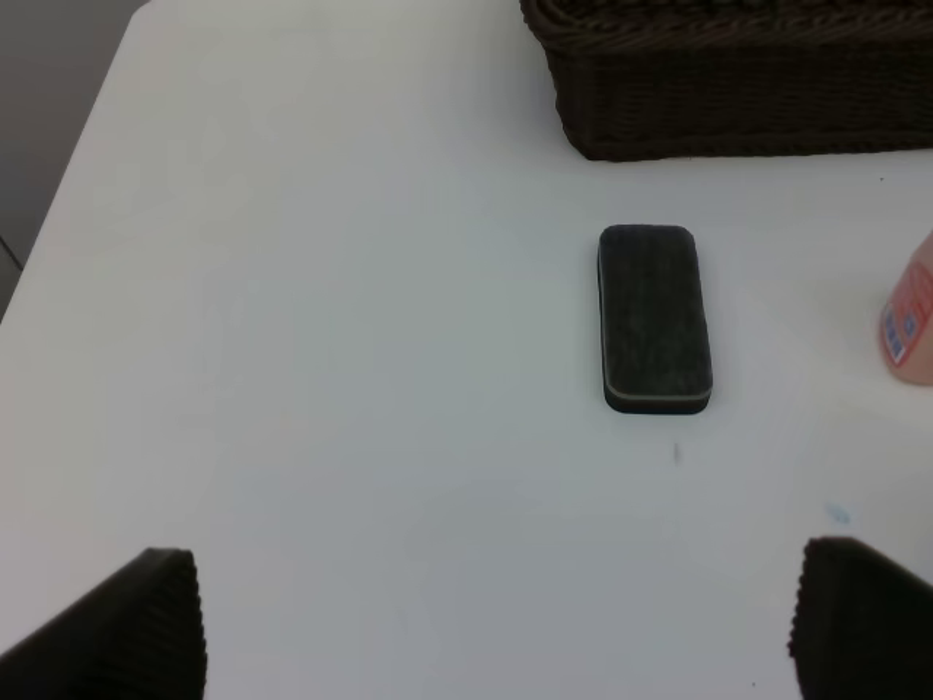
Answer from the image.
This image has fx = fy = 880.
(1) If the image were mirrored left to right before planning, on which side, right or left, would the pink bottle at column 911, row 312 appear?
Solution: left
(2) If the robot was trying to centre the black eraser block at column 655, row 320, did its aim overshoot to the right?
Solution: no
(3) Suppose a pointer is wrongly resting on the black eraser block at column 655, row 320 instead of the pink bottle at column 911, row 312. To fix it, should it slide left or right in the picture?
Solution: right
